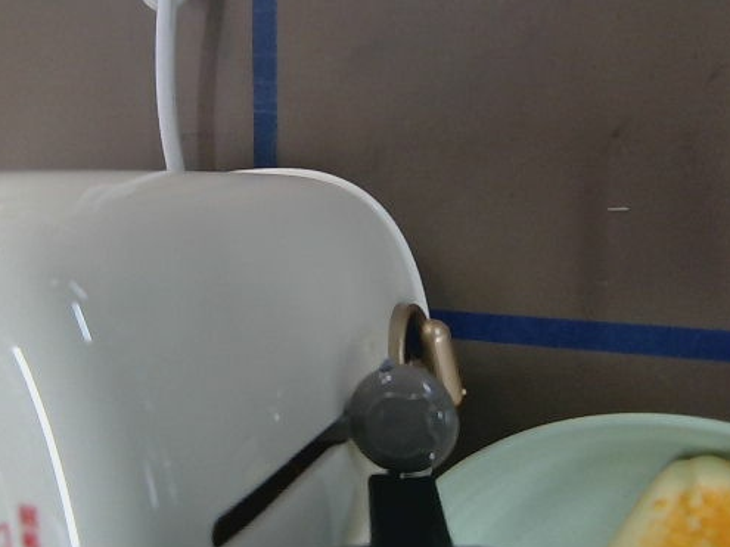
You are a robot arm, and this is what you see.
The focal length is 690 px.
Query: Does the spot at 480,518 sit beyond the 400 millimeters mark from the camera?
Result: No
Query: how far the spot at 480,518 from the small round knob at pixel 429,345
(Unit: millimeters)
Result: 71 millimeters
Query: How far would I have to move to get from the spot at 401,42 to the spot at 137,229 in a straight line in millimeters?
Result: 146 millimeters
